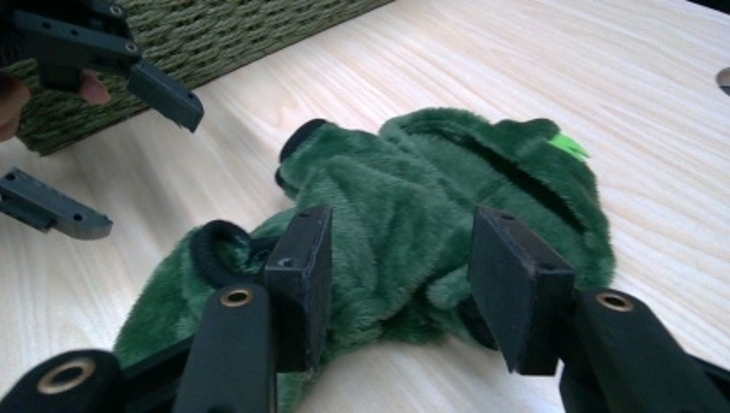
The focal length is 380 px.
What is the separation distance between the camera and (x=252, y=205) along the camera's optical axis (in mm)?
237

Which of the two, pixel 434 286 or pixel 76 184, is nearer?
pixel 434 286

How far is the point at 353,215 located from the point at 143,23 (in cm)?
21.8

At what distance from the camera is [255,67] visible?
32.1 cm

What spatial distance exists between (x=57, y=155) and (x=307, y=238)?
0.966 feet

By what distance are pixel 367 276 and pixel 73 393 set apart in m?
0.118

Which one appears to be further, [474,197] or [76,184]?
[76,184]

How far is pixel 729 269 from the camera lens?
7.59 inches

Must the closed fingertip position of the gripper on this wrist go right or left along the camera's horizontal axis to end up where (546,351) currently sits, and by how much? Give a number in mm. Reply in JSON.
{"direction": "right", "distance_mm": 28}

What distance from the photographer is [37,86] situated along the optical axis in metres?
0.248

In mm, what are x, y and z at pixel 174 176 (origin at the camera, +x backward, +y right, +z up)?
(-256, -130, 21)

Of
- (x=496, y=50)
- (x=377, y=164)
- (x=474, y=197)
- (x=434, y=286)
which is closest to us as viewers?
(x=434, y=286)

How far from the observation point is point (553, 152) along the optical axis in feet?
0.622

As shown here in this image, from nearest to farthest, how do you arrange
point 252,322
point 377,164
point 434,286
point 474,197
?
point 252,322
point 434,286
point 377,164
point 474,197

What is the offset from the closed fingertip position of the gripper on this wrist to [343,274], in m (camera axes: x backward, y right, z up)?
(-0.048, -0.018, -0.023)

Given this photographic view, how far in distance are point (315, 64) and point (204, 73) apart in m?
0.092

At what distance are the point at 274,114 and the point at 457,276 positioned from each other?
0.643 feet

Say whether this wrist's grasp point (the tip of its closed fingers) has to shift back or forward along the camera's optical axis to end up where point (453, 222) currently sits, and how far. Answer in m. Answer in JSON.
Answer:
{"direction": "forward", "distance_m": 0.046}

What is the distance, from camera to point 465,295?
0.153m

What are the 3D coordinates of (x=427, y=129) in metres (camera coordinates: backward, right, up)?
(-0.245, 0.042, 0.050)

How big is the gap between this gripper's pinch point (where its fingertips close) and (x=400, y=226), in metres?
0.052

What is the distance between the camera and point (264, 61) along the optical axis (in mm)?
327

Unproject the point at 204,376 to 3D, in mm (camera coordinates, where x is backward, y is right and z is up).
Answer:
(-51, -22, -23)

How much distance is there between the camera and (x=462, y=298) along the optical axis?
153 mm

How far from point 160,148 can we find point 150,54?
0.070 m

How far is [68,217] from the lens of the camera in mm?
153

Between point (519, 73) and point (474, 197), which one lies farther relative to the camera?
point (519, 73)
